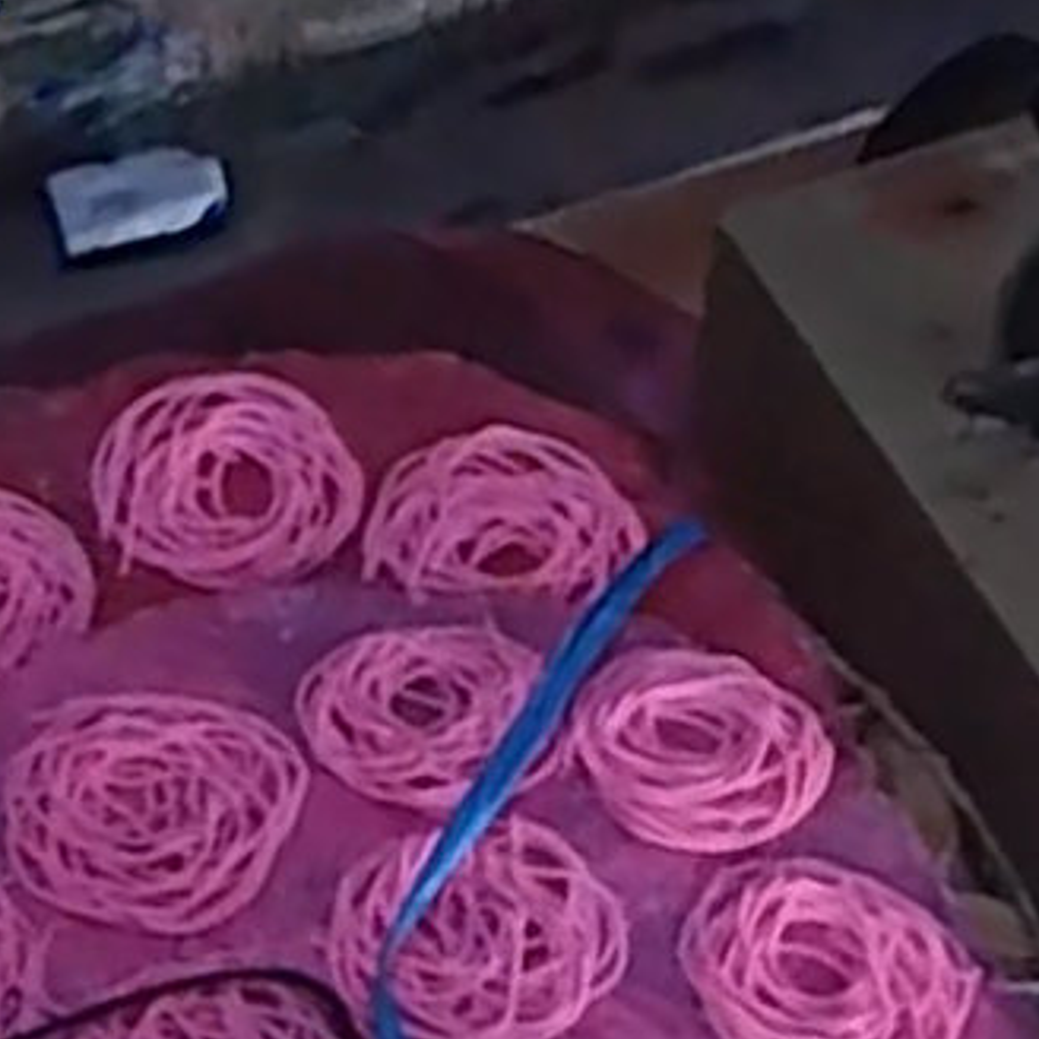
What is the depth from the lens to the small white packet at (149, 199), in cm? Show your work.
Opposite edges: (52, 221), (229, 180)
Physical span parallel to the image plane ≈ 8.4 cm
Span in pixels = √((229 − 52)² + (221 − 180)²) = 182 px
Focal length ≈ 2170 px
Depth = focal length × physical span / span in pixels = 2170 × 8.4 / 182 = 100.2 cm
